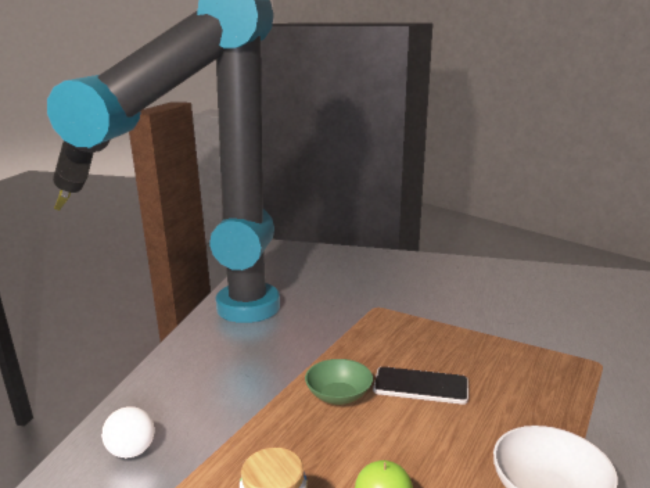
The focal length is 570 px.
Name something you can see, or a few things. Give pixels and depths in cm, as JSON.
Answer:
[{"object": "ball", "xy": [128, 431], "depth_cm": 73.6}]

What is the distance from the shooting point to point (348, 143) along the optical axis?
1882 mm

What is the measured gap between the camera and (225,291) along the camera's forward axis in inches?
45.94

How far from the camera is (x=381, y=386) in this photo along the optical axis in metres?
0.90

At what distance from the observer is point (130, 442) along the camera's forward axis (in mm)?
735

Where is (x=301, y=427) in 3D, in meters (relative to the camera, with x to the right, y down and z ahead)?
(-0.035, 0.269, 0.818)

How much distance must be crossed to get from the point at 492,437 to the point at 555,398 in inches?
5.93

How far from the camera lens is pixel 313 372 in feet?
2.98

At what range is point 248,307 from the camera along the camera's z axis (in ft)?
3.62

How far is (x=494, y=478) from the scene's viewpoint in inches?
28.25

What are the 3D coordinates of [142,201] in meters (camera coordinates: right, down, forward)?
(-0.669, -0.149, 2.116)

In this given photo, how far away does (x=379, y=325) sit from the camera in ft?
3.61
